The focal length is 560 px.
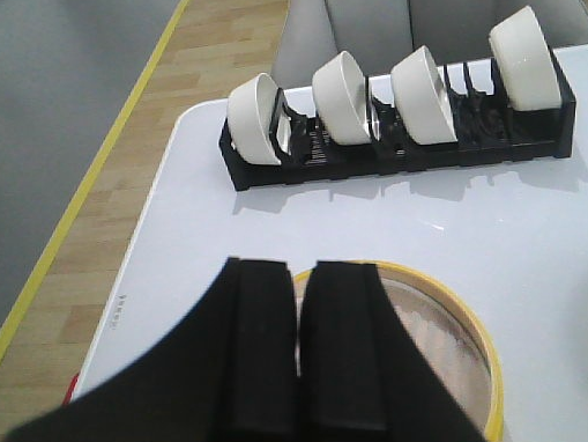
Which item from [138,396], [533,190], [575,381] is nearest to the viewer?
[138,396]

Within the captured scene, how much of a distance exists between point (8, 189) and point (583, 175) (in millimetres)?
2170

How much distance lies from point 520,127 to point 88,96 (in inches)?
95.18

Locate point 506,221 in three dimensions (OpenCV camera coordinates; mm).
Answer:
(224, 0, 599)

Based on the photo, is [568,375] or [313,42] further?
[313,42]

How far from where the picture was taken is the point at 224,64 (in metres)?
2.603

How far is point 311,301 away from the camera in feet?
0.333

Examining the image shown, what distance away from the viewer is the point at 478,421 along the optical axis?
43.1cm

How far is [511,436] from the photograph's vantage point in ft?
1.495

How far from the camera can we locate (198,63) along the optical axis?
8.759 ft

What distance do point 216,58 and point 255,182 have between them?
210.6 cm

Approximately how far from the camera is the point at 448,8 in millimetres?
888

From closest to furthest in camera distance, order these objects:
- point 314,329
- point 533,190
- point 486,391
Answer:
point 314,329 < point 486,391 < point 533,190

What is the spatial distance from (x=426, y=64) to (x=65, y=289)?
1.483 metres

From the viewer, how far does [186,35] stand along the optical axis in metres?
2.919

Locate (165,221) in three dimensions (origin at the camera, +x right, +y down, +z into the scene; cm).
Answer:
(-16.1, 0.0, 71.6)

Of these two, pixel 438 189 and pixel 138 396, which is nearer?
pixel 138 396

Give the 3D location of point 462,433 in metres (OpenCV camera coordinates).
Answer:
(0.021, 0.026, 0.073)

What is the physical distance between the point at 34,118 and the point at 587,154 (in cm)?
254.9

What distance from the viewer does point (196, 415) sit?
7.0cm

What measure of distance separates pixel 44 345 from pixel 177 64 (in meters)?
1.543

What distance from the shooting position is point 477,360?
1.519 ft

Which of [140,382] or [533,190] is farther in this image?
[533,190]
